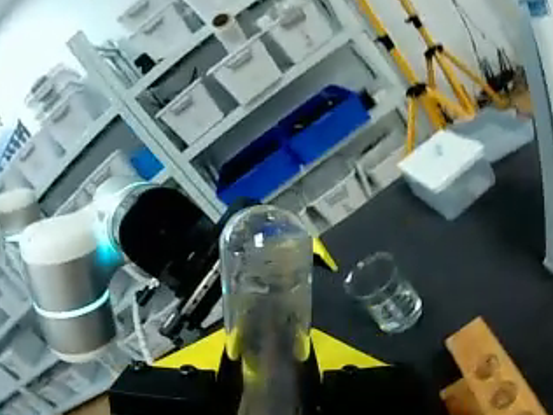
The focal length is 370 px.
depth from camera for the surface at x=513, y=102
Measure in centimetres. Leave out the unit.
=> 193
If you measured from the camera, would the surface at x=144, y=44 or the surface at x=238, y=174 be closer?
=> surface at x=144, y=44
Let me check the distance from the surface at x=209, y=251 to the surface at x=546, y=28. Measure in centimetres. Leave out the unit.
=> 30
Which is nearer to the camera, would you say: the surface at x=424, y=344 or the surface at x=77, y=34?
=> surface at x=424, y=344
